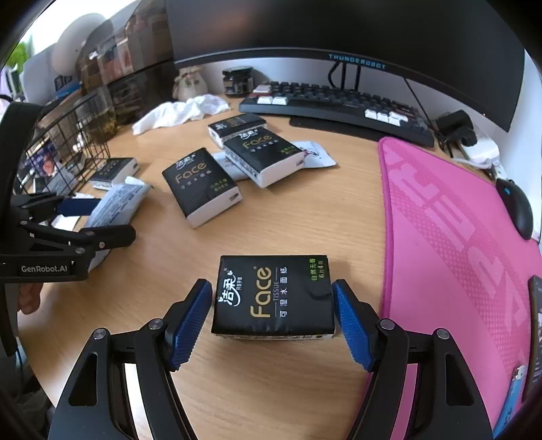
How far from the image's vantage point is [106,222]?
14.3cm

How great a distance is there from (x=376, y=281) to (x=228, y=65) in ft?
1.60

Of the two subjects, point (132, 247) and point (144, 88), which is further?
point (144, 88)

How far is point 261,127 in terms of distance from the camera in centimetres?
19.5

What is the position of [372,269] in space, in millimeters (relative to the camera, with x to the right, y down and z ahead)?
(71, 29, 131)

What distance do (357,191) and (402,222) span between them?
0.05 m

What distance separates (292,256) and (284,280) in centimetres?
1.5

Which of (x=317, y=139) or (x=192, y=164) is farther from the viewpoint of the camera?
(x=317, y=139)

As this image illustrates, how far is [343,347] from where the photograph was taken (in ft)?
0.33

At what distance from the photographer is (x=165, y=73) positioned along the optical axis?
0.34m

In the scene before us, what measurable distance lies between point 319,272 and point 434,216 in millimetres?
139

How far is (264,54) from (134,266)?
29.0 cm

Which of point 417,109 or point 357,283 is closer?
point 357,283

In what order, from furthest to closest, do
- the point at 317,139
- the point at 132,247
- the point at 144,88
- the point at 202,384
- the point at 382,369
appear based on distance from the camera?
the point at 144,88, the point at 317,139, the point at 132,247, the point at 202,384, the point at 382,369

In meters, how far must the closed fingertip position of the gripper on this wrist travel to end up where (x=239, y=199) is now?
0.08

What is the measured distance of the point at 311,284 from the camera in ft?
0.35

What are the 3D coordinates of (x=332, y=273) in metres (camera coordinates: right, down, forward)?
(0.042, 0.030, 0.132)

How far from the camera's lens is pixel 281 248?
146mm

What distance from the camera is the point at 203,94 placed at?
38.5cm

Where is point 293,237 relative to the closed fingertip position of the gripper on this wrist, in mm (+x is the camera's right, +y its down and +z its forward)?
(16, -30, 22)

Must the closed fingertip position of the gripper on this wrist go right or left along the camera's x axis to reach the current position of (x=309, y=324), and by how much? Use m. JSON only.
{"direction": "right", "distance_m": 0.019}

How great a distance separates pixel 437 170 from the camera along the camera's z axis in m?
0.20

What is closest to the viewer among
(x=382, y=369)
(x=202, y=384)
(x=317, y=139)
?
(x=382, y=369)

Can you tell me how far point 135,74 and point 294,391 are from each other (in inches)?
20.24

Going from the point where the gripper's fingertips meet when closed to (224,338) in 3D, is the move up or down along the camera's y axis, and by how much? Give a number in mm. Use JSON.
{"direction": "down", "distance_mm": 29}

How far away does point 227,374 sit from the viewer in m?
0.10

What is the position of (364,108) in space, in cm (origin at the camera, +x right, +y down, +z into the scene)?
(14.2, -18.0, 25.4)
